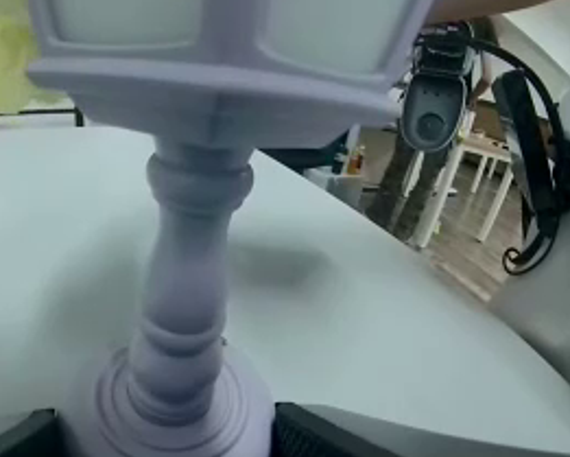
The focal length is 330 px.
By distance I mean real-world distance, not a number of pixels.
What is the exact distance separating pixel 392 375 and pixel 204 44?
0.17 meters

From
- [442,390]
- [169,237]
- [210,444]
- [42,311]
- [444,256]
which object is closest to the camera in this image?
[169,237]

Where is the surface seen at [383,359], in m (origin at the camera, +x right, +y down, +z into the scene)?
(0.052, 0.065, 0.166)

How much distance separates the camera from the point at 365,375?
15.3 cm

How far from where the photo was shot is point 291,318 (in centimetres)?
17.6

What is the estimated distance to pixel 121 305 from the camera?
14.6 centimetres

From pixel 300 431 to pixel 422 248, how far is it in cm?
253.3

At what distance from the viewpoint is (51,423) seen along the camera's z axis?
6.9 cm

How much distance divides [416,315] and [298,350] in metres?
0.09

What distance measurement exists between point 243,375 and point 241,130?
0.09 metres

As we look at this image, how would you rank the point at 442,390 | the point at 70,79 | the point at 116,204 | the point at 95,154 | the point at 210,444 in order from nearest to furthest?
the point at 70,79 → the point at 210,444 → the point at 442,390 → the point at 116,204 → the point at 95,154

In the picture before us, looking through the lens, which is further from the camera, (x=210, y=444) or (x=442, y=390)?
(x=442, y=390)

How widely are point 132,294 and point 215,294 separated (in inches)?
4.55

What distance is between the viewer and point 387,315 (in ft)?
0.66

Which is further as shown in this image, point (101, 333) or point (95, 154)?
point (95, 154)

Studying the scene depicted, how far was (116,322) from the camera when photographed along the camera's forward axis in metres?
0.14

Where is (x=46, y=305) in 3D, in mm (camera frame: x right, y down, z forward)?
(-114, 38, 129)

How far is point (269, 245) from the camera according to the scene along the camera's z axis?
0.798 ft

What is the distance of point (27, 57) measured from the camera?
0.196 ft

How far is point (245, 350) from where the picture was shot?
0.15 metres

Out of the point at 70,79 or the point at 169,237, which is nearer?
the point at 70,79

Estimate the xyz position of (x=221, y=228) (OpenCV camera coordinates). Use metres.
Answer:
(-0.011, 0.000, 0.060)

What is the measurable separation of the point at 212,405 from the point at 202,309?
0.05m
